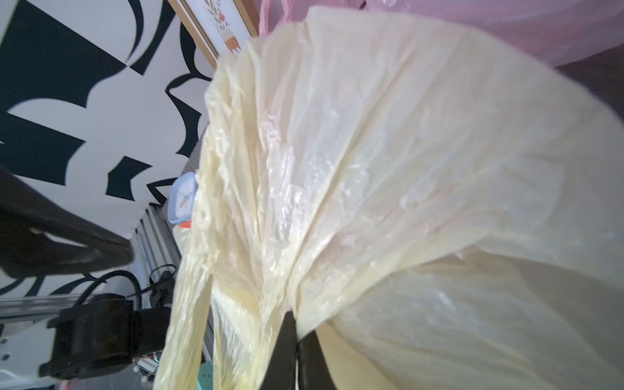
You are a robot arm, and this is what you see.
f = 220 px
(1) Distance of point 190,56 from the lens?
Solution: Approximately 47.1 cm
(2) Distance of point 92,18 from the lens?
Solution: Approximately 37.5 cm
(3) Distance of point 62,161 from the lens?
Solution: Approximately 44.3 cm
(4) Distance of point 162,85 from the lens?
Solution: Approximately 47.1 cm
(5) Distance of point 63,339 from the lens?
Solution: Approximately 26.5 cm
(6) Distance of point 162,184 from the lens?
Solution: Approximately 57.8 cm
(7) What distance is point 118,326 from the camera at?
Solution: Approximately 29.4 cm
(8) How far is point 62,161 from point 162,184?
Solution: Approximately 18.3 cm
